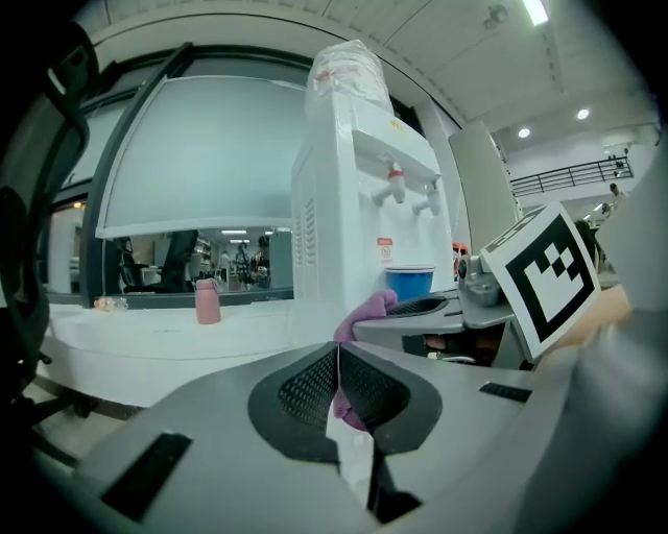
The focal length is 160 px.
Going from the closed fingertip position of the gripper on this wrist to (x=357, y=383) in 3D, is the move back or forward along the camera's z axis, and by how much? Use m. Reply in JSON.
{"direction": "back", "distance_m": 0.031}

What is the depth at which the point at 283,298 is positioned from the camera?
71.5 cm

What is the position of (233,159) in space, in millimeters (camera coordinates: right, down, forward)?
(-562, -581, 671)

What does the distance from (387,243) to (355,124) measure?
0.635 ft

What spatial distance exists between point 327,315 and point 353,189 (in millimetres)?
173

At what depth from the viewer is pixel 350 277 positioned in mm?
179

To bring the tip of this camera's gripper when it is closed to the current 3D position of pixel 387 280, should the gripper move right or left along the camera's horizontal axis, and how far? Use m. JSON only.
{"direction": "right", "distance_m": 0.074}

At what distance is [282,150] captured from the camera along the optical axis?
79.4 centimetres

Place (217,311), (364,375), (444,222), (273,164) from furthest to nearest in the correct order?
(273,164), (217,311), (444,222), (364,375)

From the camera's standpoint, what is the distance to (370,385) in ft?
0.23

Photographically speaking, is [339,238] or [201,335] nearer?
[339,238]

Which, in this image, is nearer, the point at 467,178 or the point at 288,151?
the point at 288,151

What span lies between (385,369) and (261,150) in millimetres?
1080

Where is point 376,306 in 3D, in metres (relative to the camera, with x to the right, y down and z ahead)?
(0.040, 0.041, 0.152)

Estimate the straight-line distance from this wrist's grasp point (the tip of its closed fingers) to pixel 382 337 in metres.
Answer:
0.03

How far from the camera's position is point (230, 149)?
0.66 metres

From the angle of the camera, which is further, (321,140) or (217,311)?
(217,311)

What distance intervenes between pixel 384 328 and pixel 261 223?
796 mm

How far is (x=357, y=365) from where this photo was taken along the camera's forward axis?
0.08 metres

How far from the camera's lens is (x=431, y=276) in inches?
7.55

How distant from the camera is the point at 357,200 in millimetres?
186

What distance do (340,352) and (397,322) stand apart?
5.0cm

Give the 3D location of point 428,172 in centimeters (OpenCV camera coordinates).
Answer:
(20.1, -20.4, 28.8)

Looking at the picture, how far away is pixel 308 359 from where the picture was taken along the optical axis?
0.08 m

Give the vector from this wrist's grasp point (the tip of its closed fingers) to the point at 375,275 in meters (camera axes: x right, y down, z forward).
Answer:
(0.050, -0.037, 0.122)

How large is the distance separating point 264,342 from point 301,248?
1.052 ft

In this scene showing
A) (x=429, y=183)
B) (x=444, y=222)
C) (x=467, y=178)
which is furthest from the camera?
(x=467, y=178)
